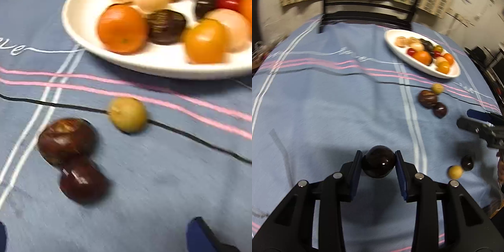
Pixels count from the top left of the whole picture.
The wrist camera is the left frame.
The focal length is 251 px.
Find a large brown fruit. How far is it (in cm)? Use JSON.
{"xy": [66, 140], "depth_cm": 17.1}
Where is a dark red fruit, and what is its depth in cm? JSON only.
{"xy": [83, 181], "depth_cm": 15.6}
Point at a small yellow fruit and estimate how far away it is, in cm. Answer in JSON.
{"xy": [127, 114], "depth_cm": 17.0}
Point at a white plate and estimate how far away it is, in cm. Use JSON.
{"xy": [182, 67], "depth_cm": 15.9}
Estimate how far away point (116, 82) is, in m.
0.213
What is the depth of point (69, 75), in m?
0.231
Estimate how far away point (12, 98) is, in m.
0.239
